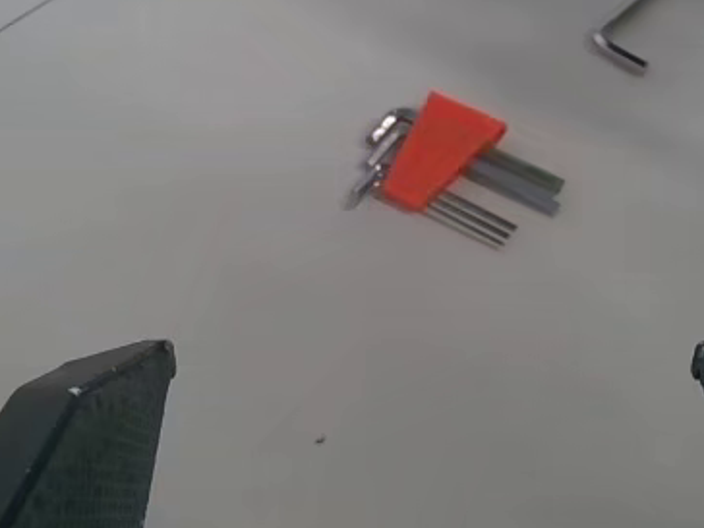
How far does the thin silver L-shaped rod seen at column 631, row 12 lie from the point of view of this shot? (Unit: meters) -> Around 0.312 m.
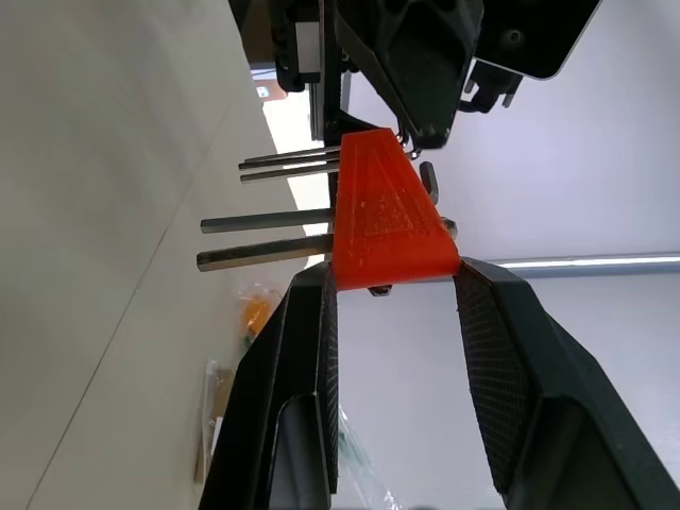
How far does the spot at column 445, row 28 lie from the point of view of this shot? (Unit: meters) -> Around 0.111 m.
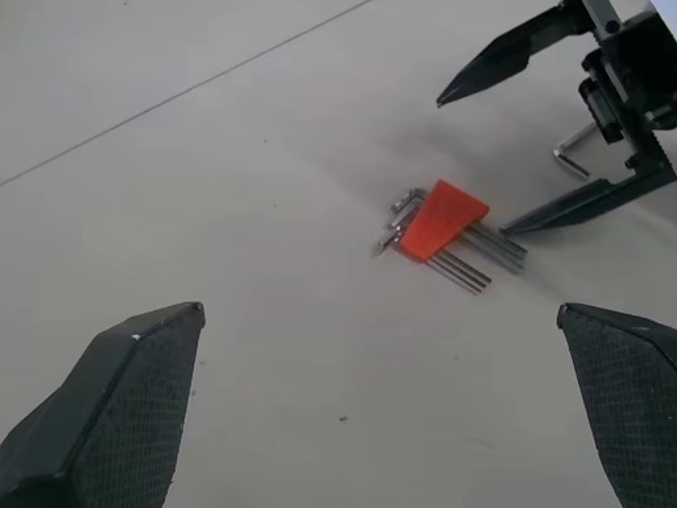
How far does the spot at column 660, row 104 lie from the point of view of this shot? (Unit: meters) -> Around 0.215 m.
